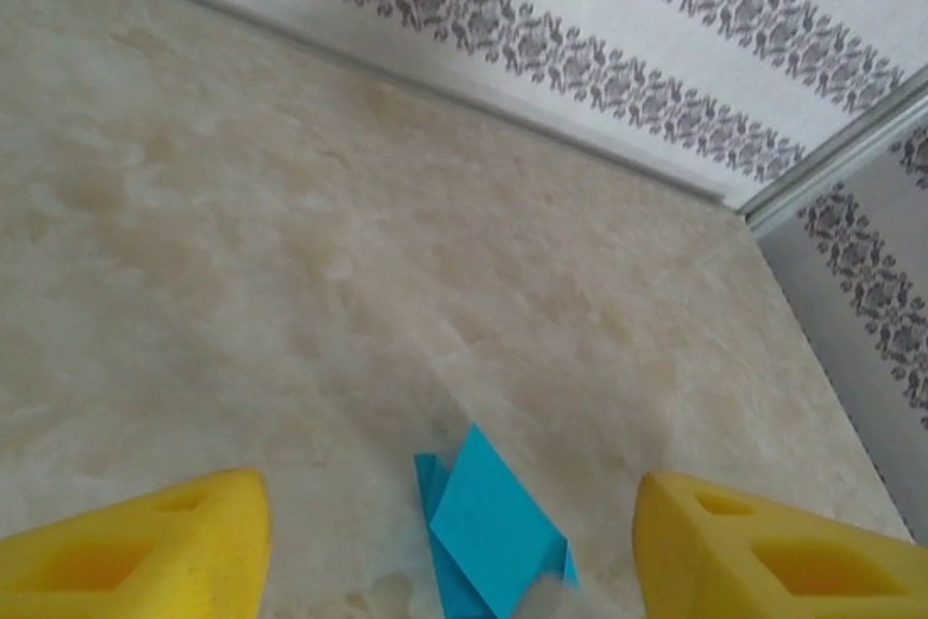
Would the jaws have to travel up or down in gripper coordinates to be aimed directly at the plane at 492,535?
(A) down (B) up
A
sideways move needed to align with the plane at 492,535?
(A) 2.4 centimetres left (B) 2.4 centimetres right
B
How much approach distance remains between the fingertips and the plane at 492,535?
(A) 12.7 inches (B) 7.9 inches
B
